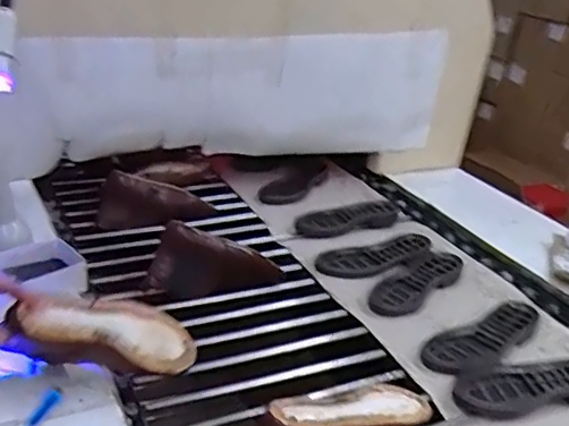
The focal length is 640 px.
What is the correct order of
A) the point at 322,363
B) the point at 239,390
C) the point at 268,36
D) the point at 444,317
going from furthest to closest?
the point at 268,36
the point at 444,317
the point at 322,363
the point at 239,390

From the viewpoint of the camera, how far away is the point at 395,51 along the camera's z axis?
159.9 cm

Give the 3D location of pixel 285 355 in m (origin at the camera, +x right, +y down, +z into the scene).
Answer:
(0.001, 0.231, 1.037)

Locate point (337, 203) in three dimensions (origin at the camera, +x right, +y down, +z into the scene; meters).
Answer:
(0.129, -0.022, 1.649)

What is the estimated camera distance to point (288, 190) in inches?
64.55

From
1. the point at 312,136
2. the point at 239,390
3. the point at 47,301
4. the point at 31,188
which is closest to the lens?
the point at 47,301

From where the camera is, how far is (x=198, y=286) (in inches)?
44.98

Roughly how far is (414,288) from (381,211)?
0.33 metres

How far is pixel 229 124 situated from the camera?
1.50 metres

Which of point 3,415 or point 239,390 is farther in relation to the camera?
point 239,390

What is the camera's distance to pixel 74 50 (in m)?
1.21

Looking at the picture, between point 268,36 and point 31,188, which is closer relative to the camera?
point 31,188

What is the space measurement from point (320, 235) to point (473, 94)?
642 mm

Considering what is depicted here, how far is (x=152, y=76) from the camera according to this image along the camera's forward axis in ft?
4.41

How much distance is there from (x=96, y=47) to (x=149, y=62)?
12.2cm

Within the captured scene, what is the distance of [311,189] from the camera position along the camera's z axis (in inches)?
66.27

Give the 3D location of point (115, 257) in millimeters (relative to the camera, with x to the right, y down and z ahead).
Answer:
(-335, 88, 1243)

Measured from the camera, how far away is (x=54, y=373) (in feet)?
2.76

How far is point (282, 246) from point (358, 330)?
1.094 ft

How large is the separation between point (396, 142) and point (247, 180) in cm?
42.3

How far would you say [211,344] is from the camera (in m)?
1.02

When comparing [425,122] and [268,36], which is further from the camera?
[425,122]

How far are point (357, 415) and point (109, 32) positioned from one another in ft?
2.77
